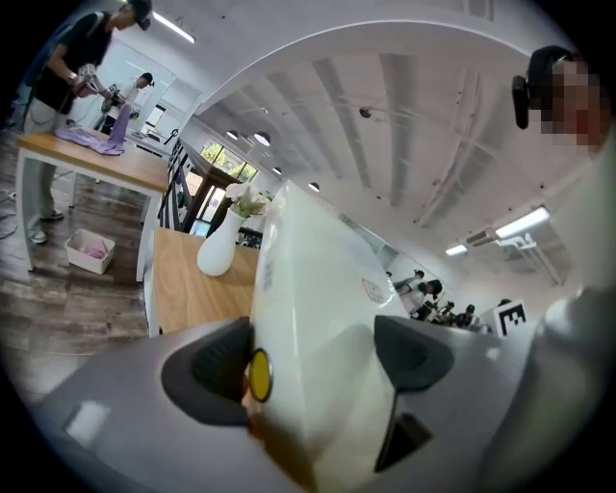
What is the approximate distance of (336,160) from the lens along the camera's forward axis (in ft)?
16.82

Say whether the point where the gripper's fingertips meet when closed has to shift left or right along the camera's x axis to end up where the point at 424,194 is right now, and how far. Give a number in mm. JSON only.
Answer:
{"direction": "right", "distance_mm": 3205}

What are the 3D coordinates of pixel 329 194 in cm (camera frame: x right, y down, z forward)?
(86.3, -237.8, 650.0)

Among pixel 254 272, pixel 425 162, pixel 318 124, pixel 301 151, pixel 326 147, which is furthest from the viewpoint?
pixel 301 151

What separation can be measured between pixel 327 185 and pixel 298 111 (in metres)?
3.56

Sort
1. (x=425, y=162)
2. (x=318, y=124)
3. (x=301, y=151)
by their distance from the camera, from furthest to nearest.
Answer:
(x=301, y=151)
(x=318, y=124)
(x=425, y=162)

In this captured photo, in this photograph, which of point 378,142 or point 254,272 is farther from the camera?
point 378,142

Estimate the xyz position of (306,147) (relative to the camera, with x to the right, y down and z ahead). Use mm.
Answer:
(-179, -3887, 5093)

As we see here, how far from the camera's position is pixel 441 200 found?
2.81 metres

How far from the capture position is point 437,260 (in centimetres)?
449.9

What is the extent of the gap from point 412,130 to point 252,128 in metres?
6.09

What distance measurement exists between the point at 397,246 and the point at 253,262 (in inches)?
234.35

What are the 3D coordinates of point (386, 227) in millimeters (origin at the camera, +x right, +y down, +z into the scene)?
(3038, -742, 5452)

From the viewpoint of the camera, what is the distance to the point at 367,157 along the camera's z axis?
3.91 meters

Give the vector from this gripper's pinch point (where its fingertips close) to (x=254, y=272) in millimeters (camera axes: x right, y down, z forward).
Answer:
(-224, 46, 420)

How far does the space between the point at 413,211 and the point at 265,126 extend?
255.63 inches

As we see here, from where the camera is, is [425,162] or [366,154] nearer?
[425,162]

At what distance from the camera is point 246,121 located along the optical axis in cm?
465.2

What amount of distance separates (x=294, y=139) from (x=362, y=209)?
12.958ft

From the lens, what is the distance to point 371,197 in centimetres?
561.1

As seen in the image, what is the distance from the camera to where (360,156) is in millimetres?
4036

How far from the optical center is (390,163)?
343.5 centimetres

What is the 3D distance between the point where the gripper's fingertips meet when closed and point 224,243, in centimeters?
33.2

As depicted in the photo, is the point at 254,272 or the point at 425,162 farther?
the point at 425,162

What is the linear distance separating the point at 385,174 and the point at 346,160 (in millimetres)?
1552

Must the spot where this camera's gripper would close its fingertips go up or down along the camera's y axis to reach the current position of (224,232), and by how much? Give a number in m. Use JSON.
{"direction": "up", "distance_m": 0.088}

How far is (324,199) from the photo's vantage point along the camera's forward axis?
664.8 cm
